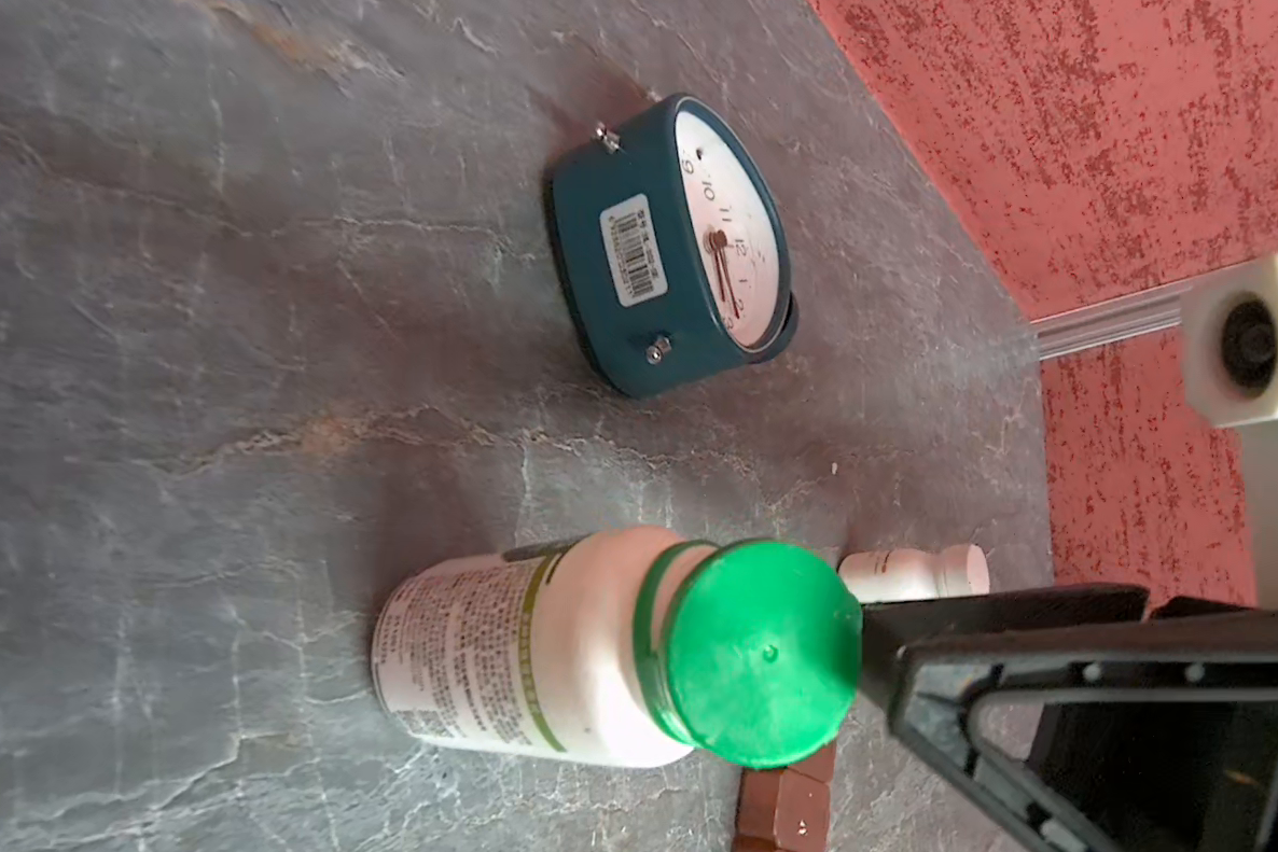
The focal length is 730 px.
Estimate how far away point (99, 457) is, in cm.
15.4
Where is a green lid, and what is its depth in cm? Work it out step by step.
Pixel: (762, 622)
Edges: (663, 643), (859, 665)
Apparent size = sqrt((859 - 663)^2 + (665 - 643)^2) = 197 px
Actual size ≈ 3.9 cm
Depth = focal length * actual size / apparent size = 730 * 3.9 / 197 = 14.5 cm
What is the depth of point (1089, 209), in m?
0.671
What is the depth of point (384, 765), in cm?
19.3
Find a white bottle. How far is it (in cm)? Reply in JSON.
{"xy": [619, 648], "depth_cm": 14.2}
